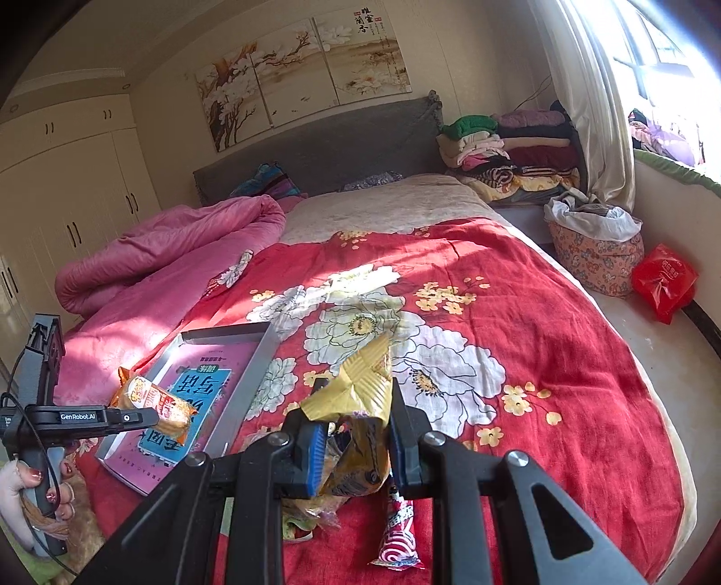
Okay, the yellow foil snack packet @ (361, 405) versus the point at (299, 160): which one's closer to the camera? Tell me briefly. Pretty sure it's the yellow foil snack packet @ (361, 405).
between the point at (291, 143) and the point at (456, 173) which is further from camera
Tell me briefly. Farther: the point at (291, 143)
I want to know how far the point at (383, 90) is from the camera. Tell me briefly. The camera is 1.63 m from the point at (383, 90).
Give me the range from the camera to the point at (508, 110). Tell me briefly. 1.57 m or so.
How far is the point at (411, 88) from where the picture was taken? Tell me briefly. That's 1.60 m.
The point at (346, 163) to the yellow foil snack packet @ (361, 405), how far? Tell me briefly. Somewhere around 2.08 m.
